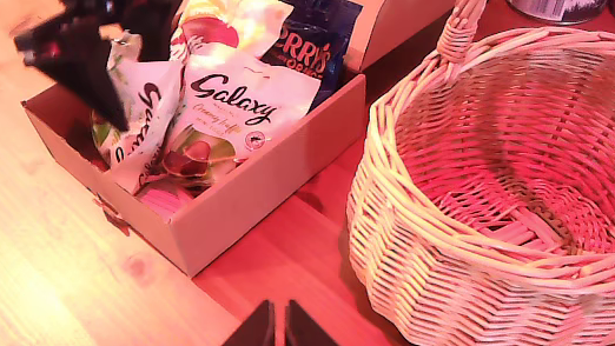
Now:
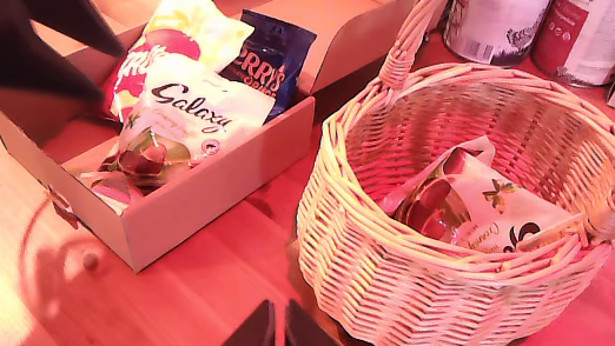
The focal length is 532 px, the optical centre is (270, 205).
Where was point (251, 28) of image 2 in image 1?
[290, 7]
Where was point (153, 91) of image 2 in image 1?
[192, 85]
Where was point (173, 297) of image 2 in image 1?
[223, 303]
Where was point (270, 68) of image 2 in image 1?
[314, 48]
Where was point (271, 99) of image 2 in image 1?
[317, 81]
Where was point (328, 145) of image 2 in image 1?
[375, 132]
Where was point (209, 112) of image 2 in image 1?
[251, 101]
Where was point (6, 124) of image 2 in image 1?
[49, 133]
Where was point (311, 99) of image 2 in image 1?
[361, 77]
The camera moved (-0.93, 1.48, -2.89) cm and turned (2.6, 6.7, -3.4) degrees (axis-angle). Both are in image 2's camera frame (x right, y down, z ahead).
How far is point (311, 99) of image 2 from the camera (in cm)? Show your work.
In image 1: (361, 77)
Lens distortion: small
Corrected for the turn = (361, 77) rotated by (-2.6, -6.7, 3.4) degrees = (304, 107)
Disparity in y = 107 − 99 = 8 px, too small to triangulate
Depth by eye ≈ 45.8 cm
